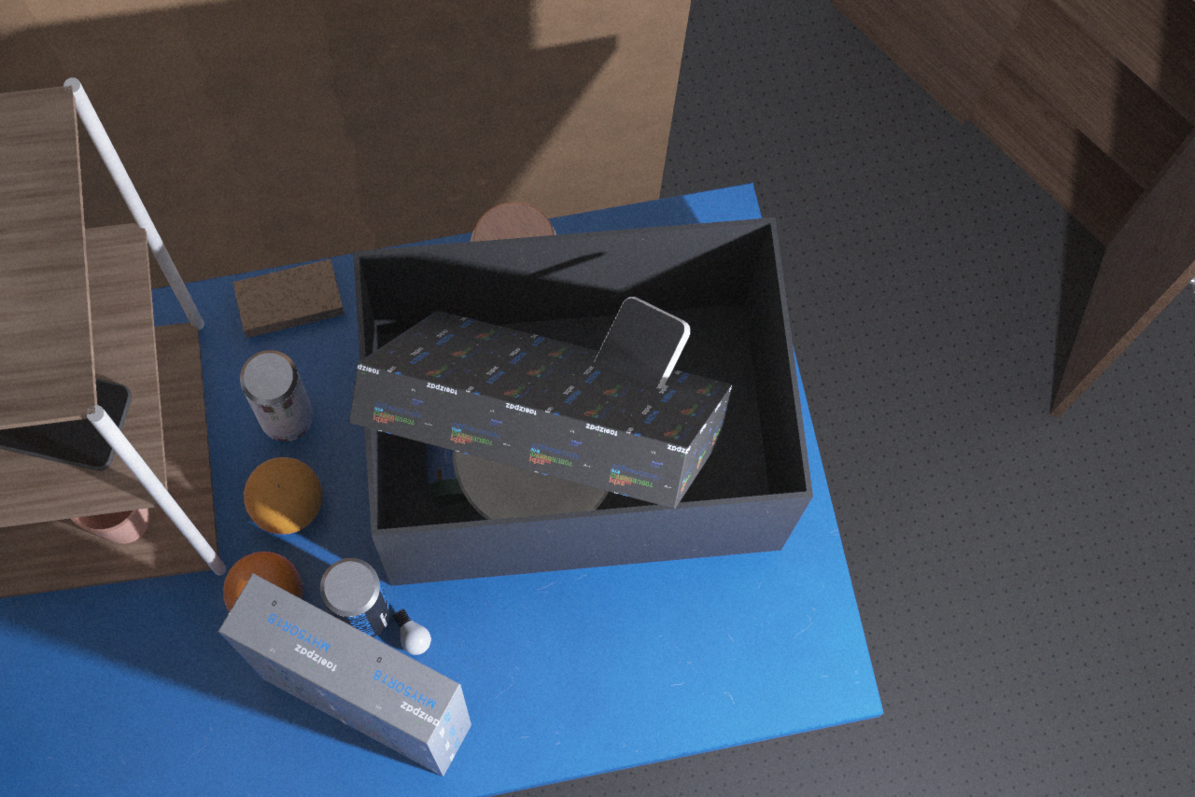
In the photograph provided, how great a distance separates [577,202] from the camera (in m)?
2.66

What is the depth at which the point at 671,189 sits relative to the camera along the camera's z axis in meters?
2.83

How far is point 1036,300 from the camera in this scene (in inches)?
110.27

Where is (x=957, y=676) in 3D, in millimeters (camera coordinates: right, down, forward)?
(507, 391, 2634)

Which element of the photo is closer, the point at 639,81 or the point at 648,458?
the point at 648,458

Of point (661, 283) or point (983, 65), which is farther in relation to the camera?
point (983, 65)

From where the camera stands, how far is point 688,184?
2.84 m

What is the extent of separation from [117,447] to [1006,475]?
166.3 centimetres

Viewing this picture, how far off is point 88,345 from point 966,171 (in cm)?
183.2

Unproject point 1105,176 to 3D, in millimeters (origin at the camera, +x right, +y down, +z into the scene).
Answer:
(773, -337, 2846)

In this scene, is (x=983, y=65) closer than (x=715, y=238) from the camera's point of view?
No

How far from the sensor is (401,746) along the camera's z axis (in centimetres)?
165.4

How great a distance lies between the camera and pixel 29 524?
1.80m

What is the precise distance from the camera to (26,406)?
1.29 meters

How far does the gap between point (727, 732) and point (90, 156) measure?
1.04 metres

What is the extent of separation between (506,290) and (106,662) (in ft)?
1.70

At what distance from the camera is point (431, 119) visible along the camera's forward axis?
7.593 feet
